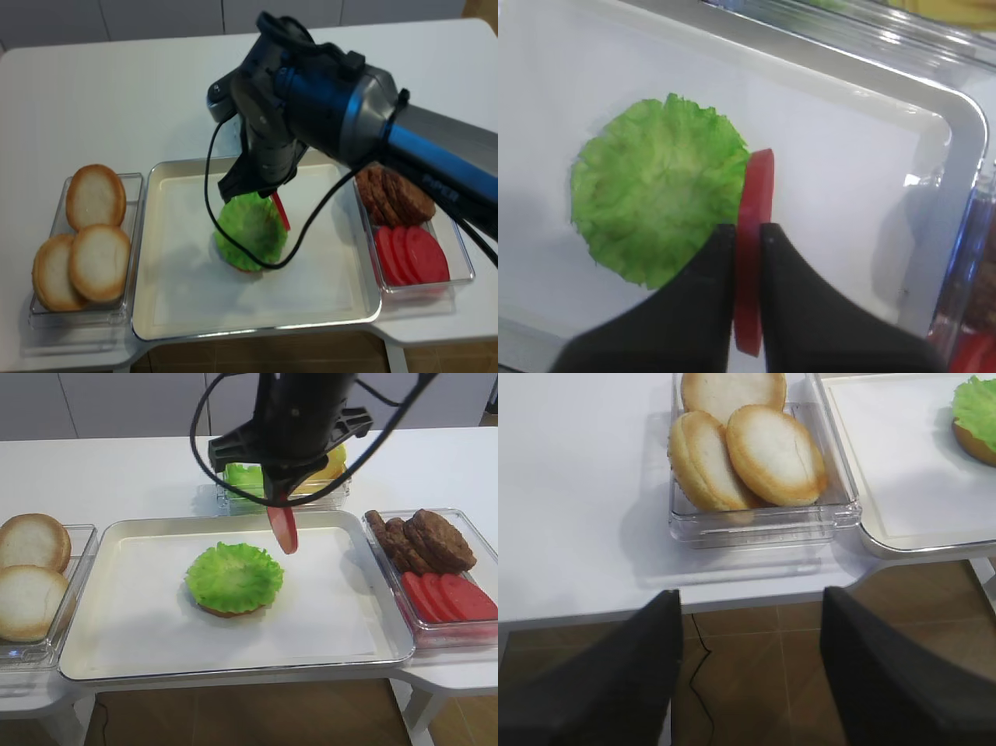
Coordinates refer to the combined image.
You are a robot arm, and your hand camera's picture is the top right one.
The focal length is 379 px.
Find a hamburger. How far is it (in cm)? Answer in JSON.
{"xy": [657, 197], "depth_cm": 23.9}
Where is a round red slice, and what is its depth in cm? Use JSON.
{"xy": [756, 186], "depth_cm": 12.5}
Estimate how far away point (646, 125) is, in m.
0.242
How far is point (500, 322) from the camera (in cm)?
25.0
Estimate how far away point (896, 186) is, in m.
0.268
